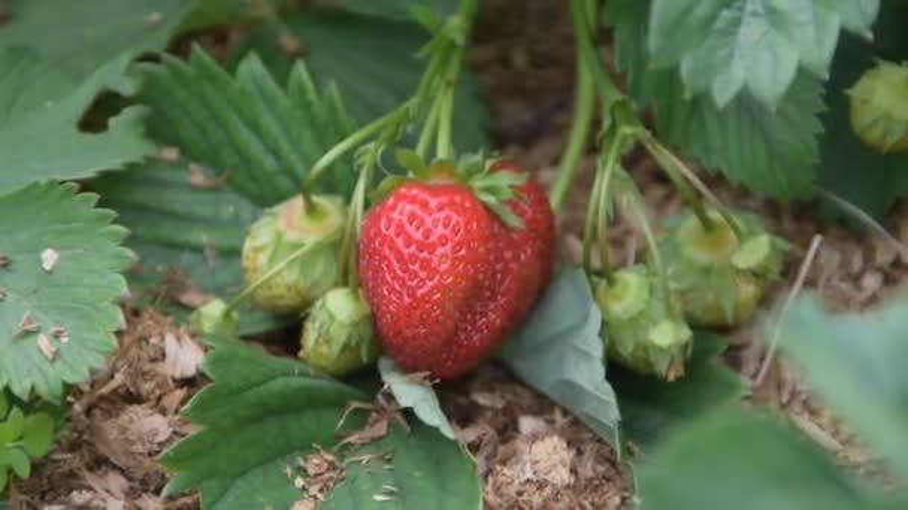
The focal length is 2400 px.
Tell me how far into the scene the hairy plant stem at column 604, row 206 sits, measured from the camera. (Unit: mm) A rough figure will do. Maybe 434 millimeters.
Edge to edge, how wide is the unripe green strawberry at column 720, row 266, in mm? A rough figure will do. About 21 millimeters across.
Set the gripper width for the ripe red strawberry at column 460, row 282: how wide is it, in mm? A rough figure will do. I'd put it at 39 millimeters.
